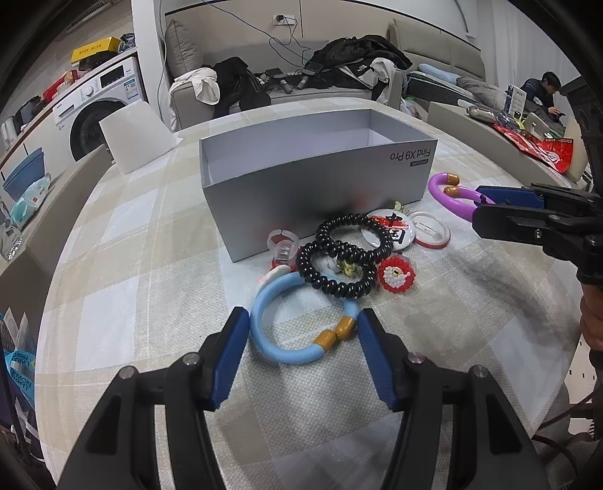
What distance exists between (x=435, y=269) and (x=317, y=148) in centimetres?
16.4

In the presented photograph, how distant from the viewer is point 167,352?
0.12 m

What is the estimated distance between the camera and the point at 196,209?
0.21 m

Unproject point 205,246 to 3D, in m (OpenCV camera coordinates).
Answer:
(-0.076, -0.008, 0.173)

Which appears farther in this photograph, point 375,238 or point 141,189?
point 141,189

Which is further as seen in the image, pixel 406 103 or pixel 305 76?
pixel 406 103

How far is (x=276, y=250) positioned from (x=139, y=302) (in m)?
0.11

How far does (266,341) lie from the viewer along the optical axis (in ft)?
0.37

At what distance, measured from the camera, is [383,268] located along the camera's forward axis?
134 millimetres

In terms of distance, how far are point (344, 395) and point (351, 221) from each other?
0.12m

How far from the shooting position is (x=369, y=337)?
9.6 cm

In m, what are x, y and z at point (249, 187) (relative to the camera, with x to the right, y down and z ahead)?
(-0.029, -0.039, 0.124)

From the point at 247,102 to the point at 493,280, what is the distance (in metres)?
1.17

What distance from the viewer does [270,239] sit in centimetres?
15.0

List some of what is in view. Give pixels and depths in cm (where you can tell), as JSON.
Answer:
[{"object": "person", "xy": [543, 94]}, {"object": "white paper roll", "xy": [132, 136], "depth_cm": 27.2}, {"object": "clear ring", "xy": [283, 245]}, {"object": "light-blue bracelet", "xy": [292, 355]}, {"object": "open box", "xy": [313, 181], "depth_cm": 13.8}, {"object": "Santa charm", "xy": [397, 277], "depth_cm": 13.1}]

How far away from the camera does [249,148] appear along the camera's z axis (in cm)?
19.6

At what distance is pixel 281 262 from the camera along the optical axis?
14.6 centimetres

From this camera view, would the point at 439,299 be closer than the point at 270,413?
No
